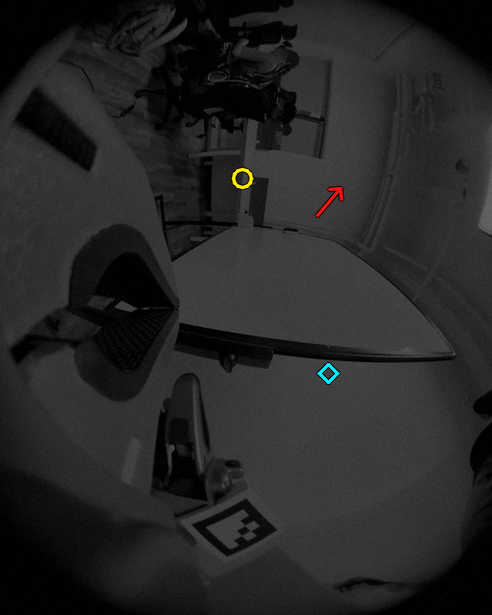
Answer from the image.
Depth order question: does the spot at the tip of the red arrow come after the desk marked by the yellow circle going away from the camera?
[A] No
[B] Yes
B
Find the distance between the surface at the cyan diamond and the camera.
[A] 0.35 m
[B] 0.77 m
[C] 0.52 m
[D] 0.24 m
B
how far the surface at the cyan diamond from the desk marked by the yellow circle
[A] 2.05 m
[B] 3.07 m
A
